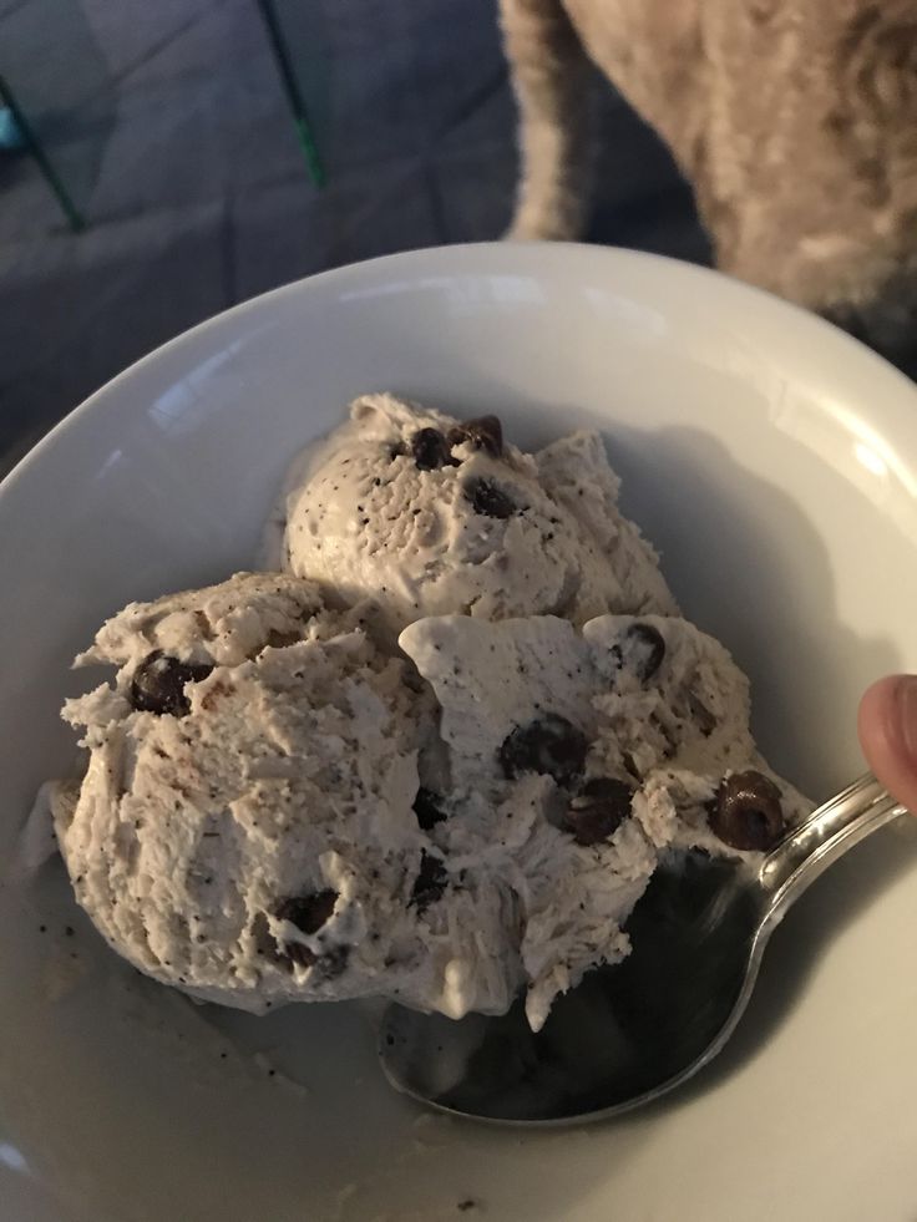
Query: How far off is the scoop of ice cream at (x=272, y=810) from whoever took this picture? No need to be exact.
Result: 22 cm or so.
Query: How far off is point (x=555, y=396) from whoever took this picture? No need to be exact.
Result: 25 cm or so.
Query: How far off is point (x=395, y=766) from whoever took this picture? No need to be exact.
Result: 23 cm or so.
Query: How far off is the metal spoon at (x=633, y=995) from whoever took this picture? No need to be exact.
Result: 23 cm or so.
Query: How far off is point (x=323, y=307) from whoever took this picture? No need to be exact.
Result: 26 cm or so.
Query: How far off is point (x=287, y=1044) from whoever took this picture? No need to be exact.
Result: 24 cm or so.
